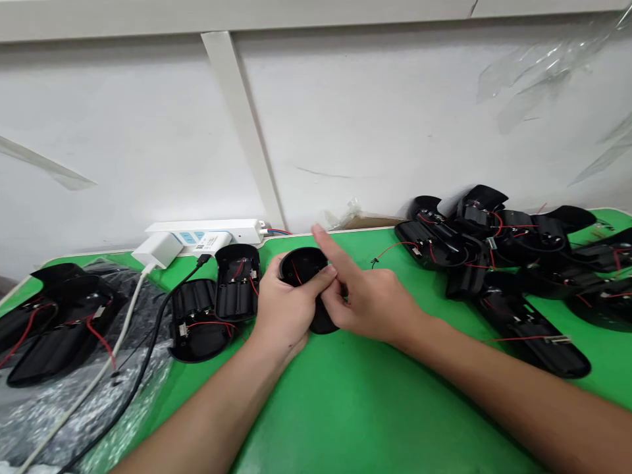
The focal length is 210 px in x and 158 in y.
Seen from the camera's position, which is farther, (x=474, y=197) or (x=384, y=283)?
(x=474, y=197)

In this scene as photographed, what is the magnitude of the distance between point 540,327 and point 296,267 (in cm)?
29.6

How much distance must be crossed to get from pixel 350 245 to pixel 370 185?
5.56 inches

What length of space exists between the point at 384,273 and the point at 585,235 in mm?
475

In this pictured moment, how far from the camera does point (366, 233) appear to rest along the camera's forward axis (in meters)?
0.391

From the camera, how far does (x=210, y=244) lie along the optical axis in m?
0.317

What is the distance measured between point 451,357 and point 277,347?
15.3cm

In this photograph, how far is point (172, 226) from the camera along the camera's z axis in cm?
35.7

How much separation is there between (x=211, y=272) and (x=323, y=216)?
0.777ft

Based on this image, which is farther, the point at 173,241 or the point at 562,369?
the point at 173,241

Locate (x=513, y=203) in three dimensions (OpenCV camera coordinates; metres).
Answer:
(0.430, -0.097, 0.443)

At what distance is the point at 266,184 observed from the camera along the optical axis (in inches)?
12.31

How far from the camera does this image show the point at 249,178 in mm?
301

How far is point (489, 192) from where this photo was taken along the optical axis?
1.238 feet

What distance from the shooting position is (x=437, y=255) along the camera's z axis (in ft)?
1.104

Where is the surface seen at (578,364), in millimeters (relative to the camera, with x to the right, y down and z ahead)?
(268, 172, 206)

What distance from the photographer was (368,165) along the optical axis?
1.054ft

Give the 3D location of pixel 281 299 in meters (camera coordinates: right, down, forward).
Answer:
(-0.033, 0.082, 0.204)

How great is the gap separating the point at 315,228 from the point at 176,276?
295 millimetres

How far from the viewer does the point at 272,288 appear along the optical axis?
8.66 inches
